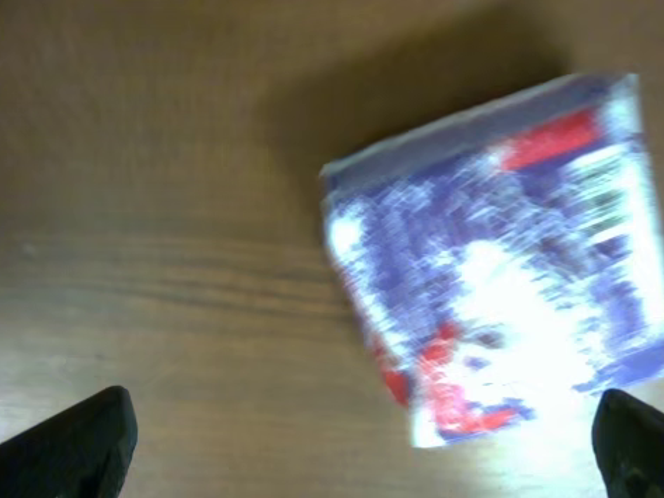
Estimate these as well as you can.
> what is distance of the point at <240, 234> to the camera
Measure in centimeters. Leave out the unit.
22.1
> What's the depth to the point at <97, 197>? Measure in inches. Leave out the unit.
8.6
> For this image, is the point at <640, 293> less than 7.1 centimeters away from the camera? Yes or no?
No
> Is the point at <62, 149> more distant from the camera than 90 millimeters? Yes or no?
Yes
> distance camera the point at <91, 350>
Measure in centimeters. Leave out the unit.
24.2
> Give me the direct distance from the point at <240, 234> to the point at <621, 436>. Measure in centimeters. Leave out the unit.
17.5
